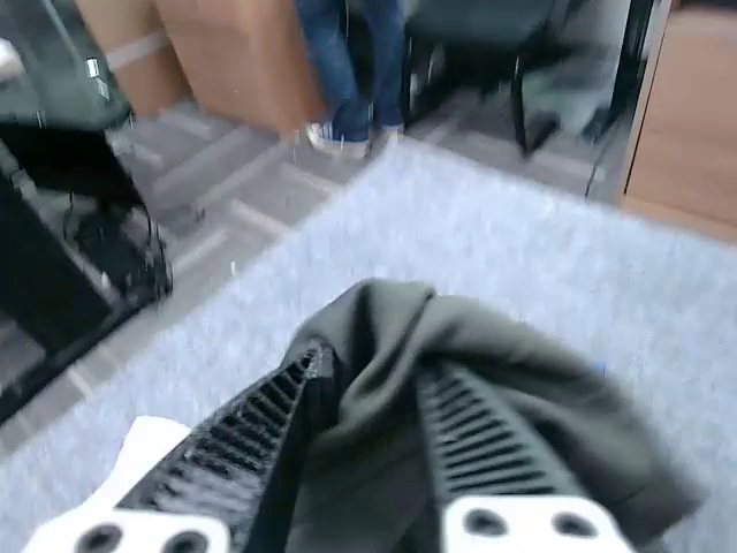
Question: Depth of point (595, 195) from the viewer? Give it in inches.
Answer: 53.9

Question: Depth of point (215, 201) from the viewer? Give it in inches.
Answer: 65.9

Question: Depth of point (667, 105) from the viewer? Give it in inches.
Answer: 41.0

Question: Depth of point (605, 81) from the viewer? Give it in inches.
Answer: 65.2

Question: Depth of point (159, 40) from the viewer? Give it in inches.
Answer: 80.5

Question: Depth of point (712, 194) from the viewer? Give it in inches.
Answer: 41.9

